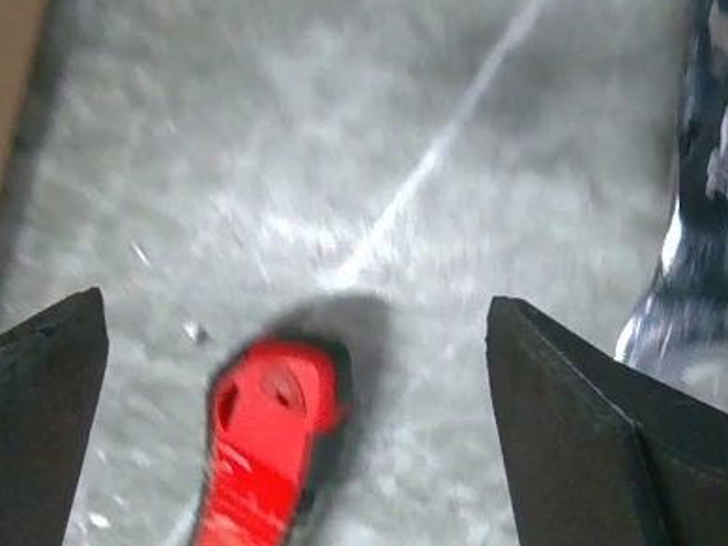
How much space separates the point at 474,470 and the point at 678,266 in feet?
0.27

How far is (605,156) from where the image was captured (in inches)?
7.39

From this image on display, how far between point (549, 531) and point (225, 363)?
5.97 inches

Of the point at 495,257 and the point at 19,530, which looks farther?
the point at 495,257

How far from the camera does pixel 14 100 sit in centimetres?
23.1

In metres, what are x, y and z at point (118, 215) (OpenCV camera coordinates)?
(-0.075, -0.018, 0.246)

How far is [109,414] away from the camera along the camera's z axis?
0.902ft

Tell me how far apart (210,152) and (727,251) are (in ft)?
0.44

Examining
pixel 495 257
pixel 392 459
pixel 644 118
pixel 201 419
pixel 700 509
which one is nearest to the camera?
pixel 700 509

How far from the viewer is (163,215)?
0.24 meters

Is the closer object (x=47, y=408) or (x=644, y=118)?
(x=47, y=408)

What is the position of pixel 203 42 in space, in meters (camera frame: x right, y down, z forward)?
(-0.044, -0.063, 0.215)

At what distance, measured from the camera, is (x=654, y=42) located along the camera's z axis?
0.576 feet

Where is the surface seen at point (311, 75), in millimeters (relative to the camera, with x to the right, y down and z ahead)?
(-14, -51, 207)

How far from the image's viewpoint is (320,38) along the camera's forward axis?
203 mm

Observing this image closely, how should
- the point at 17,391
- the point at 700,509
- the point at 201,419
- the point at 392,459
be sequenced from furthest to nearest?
the point at 201,419
the point at 392,459
the point at 17,391
the point at 700,509

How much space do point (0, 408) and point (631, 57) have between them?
14.5cm

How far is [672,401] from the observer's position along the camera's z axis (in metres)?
0.10

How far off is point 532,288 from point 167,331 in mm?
115

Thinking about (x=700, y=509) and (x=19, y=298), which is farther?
(x=19, y=298)

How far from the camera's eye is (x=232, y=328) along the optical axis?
244 mm

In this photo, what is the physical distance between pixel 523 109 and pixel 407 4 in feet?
0.12

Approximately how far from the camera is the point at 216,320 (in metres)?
0.24
